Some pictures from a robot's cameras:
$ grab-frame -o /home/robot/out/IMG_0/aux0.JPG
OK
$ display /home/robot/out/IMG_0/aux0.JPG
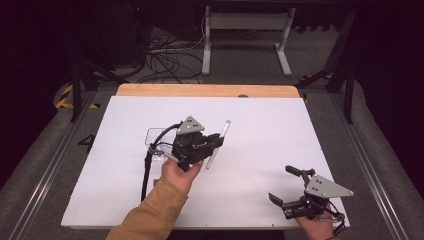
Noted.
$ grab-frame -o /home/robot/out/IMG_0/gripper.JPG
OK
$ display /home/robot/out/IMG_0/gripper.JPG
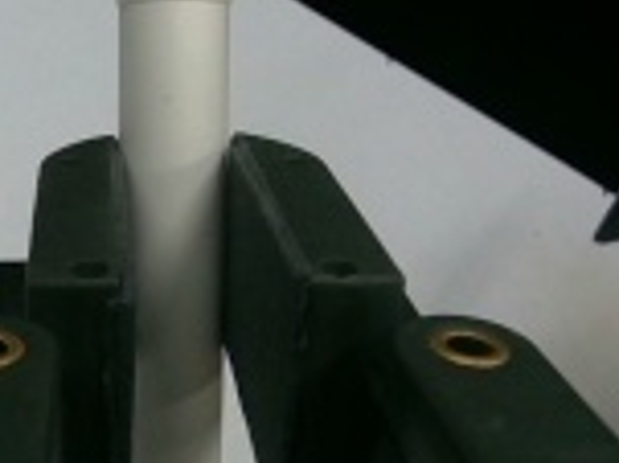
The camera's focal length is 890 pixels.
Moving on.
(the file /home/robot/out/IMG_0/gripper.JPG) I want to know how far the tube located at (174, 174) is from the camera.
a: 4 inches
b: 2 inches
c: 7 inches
a: 4 inches
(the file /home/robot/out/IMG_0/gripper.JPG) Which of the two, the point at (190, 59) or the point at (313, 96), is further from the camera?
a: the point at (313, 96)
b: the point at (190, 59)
a: the point at (313, 96)
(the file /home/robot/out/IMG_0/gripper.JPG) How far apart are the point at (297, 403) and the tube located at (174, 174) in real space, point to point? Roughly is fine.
1 inch
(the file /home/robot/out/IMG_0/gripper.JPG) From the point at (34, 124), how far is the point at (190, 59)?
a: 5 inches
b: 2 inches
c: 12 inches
c: 12 inches
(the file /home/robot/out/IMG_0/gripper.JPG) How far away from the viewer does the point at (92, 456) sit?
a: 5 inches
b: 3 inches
b: 3 inches
